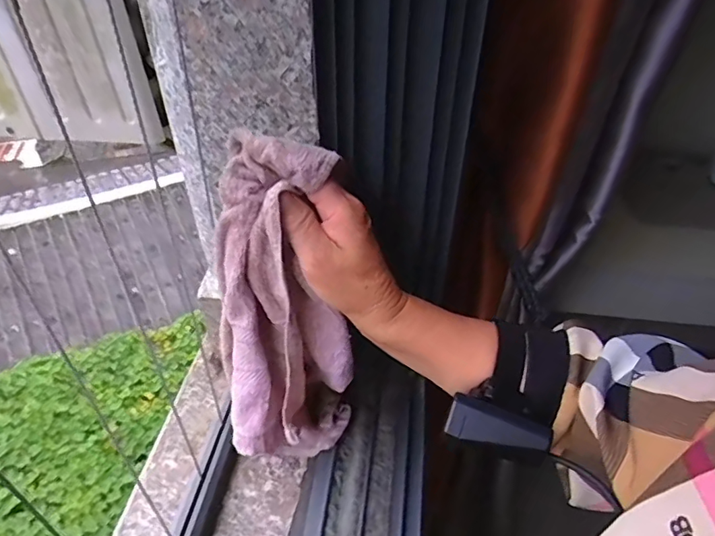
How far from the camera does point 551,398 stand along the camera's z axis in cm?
35.4

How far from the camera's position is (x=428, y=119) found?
0.370m

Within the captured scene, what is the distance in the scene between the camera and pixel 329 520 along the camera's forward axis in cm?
47.1

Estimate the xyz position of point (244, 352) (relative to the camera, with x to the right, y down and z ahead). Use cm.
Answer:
(-8.4, 6.3, 38.4)

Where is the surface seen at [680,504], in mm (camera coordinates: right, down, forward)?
(154, 113, 239)

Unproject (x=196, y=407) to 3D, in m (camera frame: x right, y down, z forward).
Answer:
(-0.184, 0.160, 0.591)

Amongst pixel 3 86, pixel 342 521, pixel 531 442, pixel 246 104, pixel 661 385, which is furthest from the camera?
pixel 3 86

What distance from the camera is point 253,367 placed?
1.266 feet

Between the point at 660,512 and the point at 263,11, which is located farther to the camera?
the point at 263,11

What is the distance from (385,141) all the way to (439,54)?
74 millimetres

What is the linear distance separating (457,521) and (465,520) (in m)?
0.018

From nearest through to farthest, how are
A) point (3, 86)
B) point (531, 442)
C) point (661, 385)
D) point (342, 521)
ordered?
1. point (661, 385)
2. point (531, 442)
3. point (342, 521)
4. point (3, 86)

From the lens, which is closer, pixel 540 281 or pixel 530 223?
pixel 530 223

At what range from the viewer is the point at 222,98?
0.406 meters

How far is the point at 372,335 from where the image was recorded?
1.209ft

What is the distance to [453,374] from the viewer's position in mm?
371

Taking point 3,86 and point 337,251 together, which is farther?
point 3,86

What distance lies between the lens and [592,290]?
98.4 cm

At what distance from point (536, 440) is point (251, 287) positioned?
22.2 centimetres

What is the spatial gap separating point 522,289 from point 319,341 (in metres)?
0.433

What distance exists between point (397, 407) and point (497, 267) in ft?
0.908

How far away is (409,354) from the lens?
0.372 m

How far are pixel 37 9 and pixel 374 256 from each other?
474 millimetres
